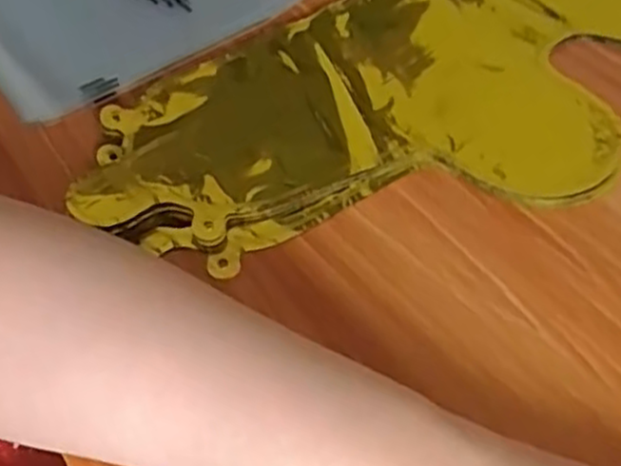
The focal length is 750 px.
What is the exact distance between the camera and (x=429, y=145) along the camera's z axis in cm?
40.1

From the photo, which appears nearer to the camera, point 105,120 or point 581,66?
point 105,120

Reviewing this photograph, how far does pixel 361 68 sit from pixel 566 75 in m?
0.113

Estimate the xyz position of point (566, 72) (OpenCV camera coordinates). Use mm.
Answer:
(141, -90, 438)

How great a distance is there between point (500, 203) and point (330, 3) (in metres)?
0.178

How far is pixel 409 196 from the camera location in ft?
1.226

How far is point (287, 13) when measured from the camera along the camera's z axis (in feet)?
1.509

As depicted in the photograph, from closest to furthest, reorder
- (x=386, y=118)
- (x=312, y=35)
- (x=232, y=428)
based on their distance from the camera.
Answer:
(x=232, y=428) → (x=386, y=118) → (x=312, y=35)

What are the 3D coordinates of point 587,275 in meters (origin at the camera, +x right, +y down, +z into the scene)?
(0.120, 0.018, 0.351)

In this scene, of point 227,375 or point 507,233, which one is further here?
point 507,233

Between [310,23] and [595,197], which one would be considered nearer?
[595,197]

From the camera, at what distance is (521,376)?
1.051ft

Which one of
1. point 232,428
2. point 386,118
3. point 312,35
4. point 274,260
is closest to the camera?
point 232,428

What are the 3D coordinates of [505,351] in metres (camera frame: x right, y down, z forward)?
(0.079, 0.049, 0.327)

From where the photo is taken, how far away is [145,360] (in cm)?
25.3

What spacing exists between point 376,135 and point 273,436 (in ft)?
0.657

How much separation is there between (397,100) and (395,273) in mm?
116

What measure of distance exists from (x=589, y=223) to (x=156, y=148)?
215 millimetres

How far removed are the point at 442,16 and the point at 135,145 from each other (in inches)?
8.14

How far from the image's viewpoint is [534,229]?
14.44 inches

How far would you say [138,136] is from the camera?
0.382 meters

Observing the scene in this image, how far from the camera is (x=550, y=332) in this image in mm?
333

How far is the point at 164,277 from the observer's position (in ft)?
0.909
